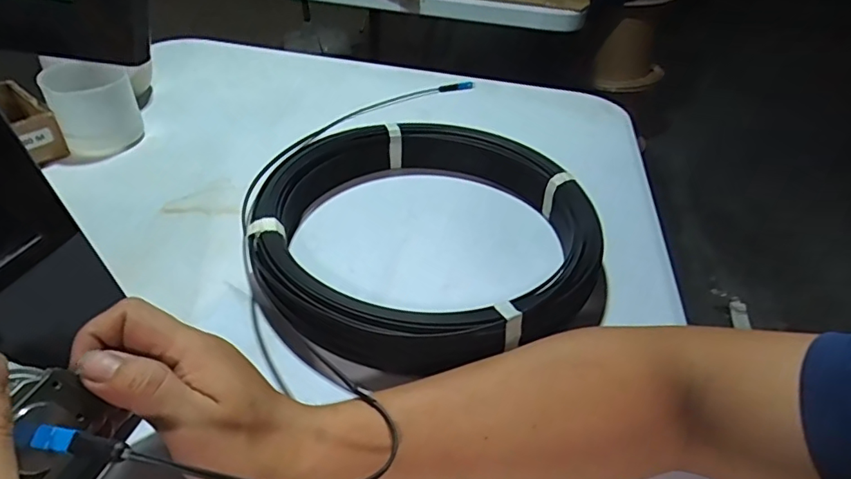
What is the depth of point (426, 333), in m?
0.43
